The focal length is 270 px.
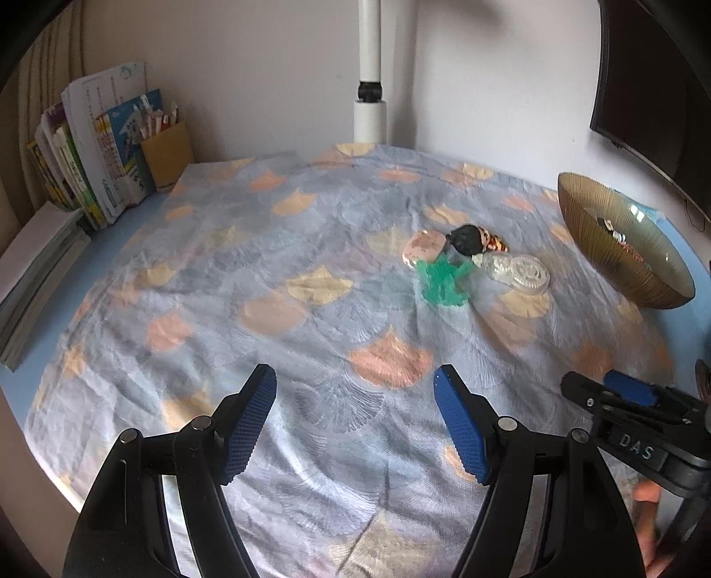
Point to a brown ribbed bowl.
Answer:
(591, 231)

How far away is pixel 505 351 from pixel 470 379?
0.131 ft

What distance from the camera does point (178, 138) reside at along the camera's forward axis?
35.7 centimetres

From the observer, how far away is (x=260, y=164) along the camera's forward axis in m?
0.371

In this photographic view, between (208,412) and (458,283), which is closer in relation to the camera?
(208,412)

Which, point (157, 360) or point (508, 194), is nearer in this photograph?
point (157, 360)

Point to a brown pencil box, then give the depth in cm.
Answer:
(167, 151), 35.7 cm

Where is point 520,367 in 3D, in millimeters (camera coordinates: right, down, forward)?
(125, 53, 169)

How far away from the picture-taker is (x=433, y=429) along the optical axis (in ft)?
0.481

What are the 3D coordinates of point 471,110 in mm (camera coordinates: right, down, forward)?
(194, -300, 335)

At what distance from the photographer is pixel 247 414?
0.079m

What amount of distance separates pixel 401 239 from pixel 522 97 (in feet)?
1.155

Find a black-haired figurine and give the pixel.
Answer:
(473, 240)

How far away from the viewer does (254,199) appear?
13.15 inches

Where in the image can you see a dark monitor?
(649,89)

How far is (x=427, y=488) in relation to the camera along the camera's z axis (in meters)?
0.122

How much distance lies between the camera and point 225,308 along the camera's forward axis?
0.212m

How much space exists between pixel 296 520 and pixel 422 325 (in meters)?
0.159

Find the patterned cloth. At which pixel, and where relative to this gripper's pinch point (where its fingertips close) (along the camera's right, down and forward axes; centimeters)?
(267, 276), offset (-7.6, -5.3, 10.6)

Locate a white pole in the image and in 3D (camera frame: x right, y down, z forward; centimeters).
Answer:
(371, 76), at (2.6, -28.7, 26.9)

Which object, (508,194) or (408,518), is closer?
(408,518)

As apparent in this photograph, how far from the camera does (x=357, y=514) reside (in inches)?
4.47

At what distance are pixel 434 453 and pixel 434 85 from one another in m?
0.467
